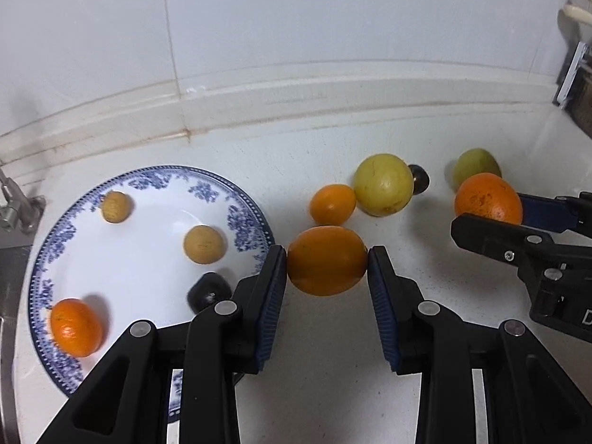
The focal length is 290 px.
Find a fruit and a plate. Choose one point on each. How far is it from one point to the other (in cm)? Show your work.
Fruit: pixel (325, 256), depth ≈ 11.1 cm
Plate: pixel (130, 269), depth ≈ 17.5 cm
Offset across the image ≈ 15.1 cm
Depth offset = 17.5 - 11.1 = 6.4 cm
Distance = sqrt(offset across the image^2 + depth offset^2) = sqrt(15.1^2 + 6.4^2) = 16.4 cm
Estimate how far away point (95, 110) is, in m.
0.25
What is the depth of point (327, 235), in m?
0.12
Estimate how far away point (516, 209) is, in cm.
13.6
